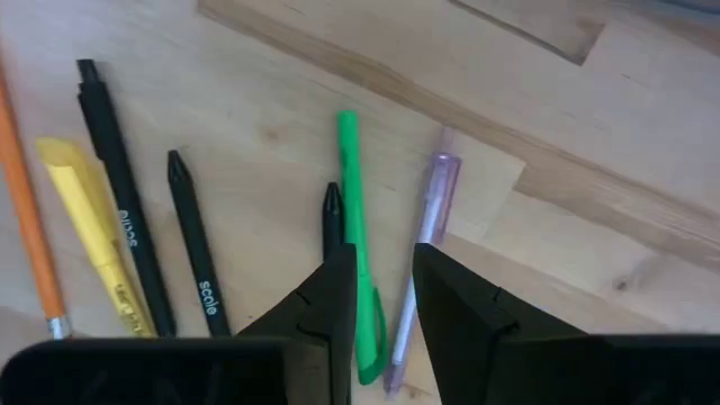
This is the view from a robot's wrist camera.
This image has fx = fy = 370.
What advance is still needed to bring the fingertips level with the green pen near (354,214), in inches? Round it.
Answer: 2
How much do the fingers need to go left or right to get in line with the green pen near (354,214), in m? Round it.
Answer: 0.01 to the left
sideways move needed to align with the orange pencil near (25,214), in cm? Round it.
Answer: 17 to the left
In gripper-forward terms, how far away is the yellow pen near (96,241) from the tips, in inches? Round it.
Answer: 2
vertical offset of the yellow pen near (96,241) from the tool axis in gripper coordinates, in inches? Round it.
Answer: 1 down
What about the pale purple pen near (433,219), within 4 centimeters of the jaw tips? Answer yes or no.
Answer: no
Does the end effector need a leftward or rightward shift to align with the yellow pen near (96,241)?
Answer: left
